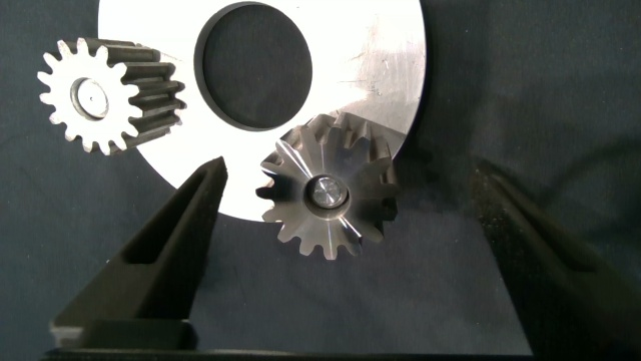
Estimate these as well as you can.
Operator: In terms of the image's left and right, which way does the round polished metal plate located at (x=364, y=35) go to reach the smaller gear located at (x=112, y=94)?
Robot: left
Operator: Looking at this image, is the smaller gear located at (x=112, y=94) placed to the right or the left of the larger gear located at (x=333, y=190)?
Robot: left
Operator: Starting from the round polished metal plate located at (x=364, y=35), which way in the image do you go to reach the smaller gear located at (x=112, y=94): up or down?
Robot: down
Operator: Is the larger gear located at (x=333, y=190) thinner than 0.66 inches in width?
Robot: Nope.
